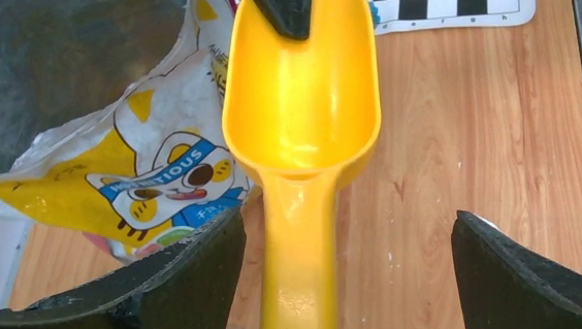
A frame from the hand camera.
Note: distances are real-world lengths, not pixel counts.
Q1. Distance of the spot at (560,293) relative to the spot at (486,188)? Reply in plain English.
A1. 40.5 centimetres or so.

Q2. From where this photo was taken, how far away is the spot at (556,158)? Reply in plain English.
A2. It's roughly 43.4 centimetres from the lens.

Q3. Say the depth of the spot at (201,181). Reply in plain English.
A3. About 37.5 centimetres from the camera.

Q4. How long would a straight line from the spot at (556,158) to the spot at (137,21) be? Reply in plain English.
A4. Just about 41.8 centimetres.

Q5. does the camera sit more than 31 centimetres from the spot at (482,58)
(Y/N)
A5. Y

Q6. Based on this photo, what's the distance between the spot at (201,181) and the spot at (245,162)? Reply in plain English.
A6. Estimated: 23.0 centimetres.

